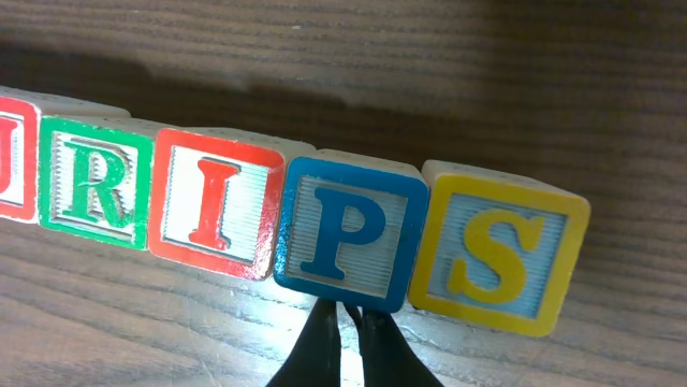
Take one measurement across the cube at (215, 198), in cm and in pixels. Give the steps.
Real span ≈ 2.9 cm
Edges: (152, 186), (278, 211)
Span in pixels = √((278 − 152)² + (211 − 186)²) = 128 px
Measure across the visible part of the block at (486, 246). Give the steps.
Real span ≈ 2.9 cm
Edges: (424, 233), (574, 266)
Span in pixels = √((574 − 424)² + (266 − 233)²) = 154 px
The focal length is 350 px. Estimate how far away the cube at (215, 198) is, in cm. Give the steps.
Distance from the camera = focal length × real span / span in pixels = 350 × 2.9 / 128 = 7.9 cm
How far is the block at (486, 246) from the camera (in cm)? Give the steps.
Distance from the camera = focal length × real span / span in pixels = 350 × 2.9 / 154 = 6.6 cm
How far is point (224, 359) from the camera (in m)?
0.12
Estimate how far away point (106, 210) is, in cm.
8.1
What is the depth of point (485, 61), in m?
0.09
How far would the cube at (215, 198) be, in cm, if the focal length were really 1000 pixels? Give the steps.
Distance from the camera = focal length × real span / span in pixels = 1000 × 2.9 / 128 = 22.7 cm
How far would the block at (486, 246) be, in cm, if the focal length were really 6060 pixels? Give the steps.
Distance from the camera = focal length × real span / span in pixels = 6060 × 2.9 / 154 = 114.1 cm
